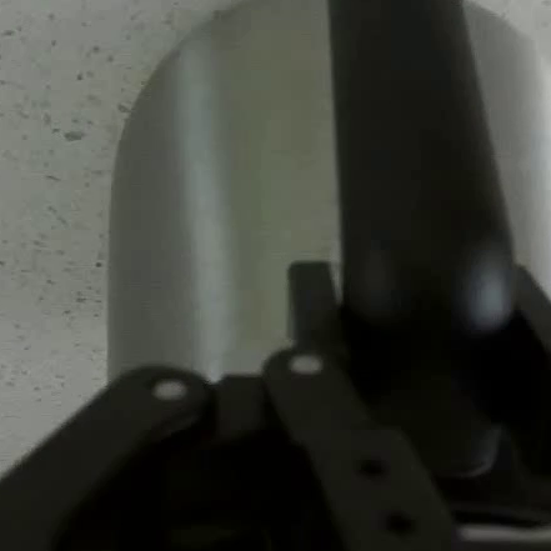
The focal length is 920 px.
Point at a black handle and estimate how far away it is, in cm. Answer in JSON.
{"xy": [427, 255], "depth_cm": 14.6}
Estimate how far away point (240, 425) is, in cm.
12.1
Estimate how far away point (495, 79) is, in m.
0.250
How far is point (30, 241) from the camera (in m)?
0.353
